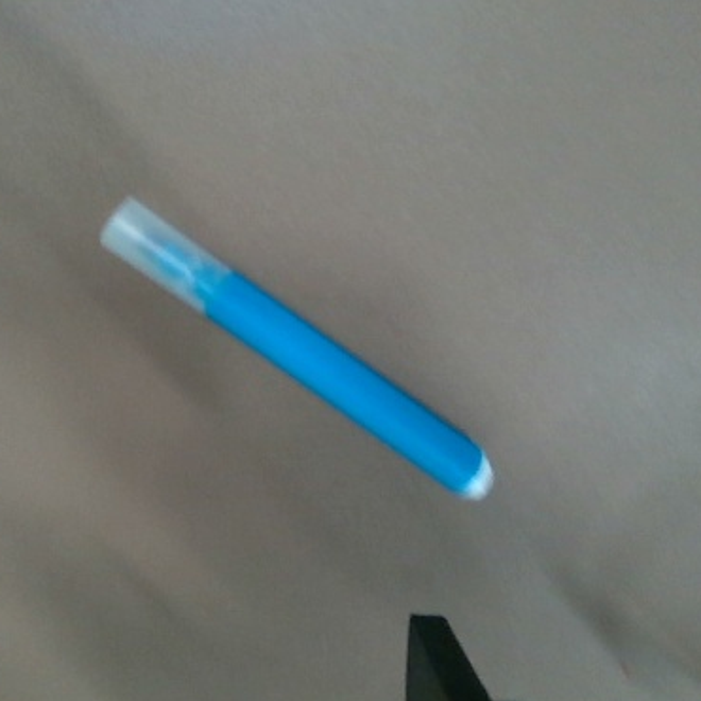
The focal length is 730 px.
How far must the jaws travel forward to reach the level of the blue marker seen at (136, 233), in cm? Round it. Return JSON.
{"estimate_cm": 5}

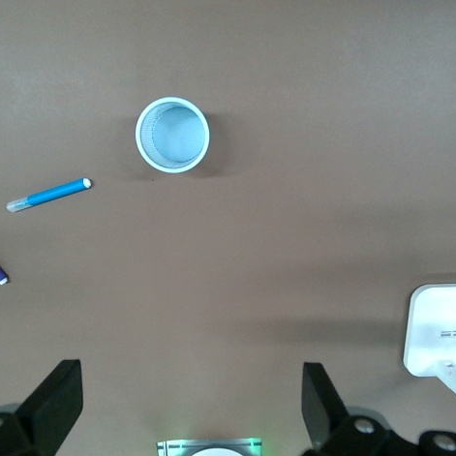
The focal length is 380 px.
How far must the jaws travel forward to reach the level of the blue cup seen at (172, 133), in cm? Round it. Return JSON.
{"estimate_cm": 41}

